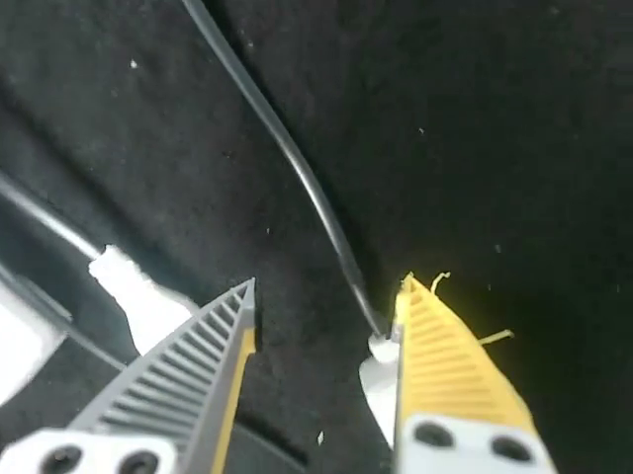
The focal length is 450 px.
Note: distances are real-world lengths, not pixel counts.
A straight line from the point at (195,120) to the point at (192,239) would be 3.7 cm long.
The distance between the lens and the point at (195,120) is 13.8 cm.
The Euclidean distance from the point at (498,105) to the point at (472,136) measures 1.2 cm.
